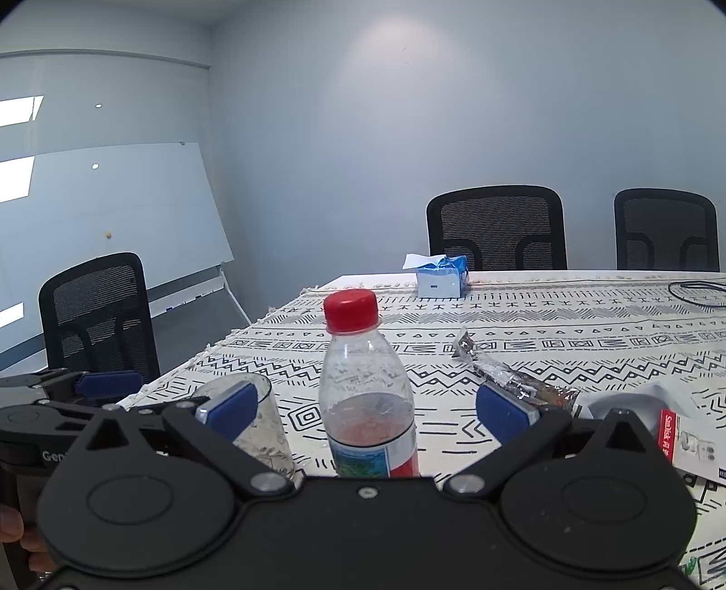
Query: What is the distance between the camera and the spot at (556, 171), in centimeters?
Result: 139.8 centimeters.
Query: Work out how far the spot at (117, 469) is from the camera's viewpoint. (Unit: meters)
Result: Maybe 0.049 meters.
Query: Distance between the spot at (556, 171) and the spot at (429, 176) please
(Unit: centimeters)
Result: ~68.0 centimeters
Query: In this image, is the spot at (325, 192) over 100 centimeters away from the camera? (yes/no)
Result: Yes.
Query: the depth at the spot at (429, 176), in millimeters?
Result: Looks like 1678 millimeters.
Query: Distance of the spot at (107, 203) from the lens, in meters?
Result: Looks like 1.373 meters.
